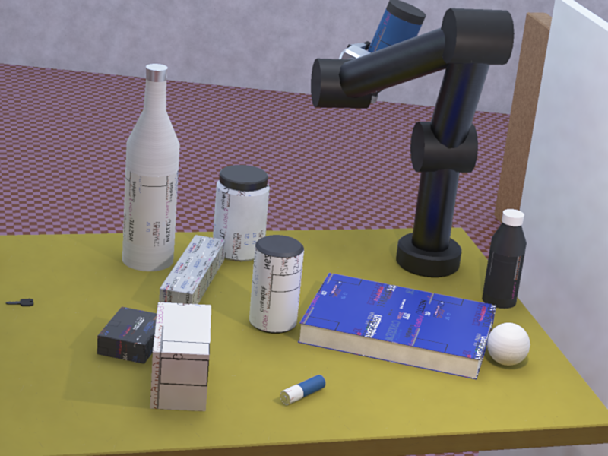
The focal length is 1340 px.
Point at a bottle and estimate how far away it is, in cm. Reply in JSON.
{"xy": [151, 181], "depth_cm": 191.4}
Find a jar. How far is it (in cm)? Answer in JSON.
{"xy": [241, 210], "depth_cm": 198.8}
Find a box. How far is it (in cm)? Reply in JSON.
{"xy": [128, 335], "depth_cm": 173.4}
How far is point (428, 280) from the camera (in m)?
2.030
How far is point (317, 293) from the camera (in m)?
1.887
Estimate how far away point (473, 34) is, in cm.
181.6
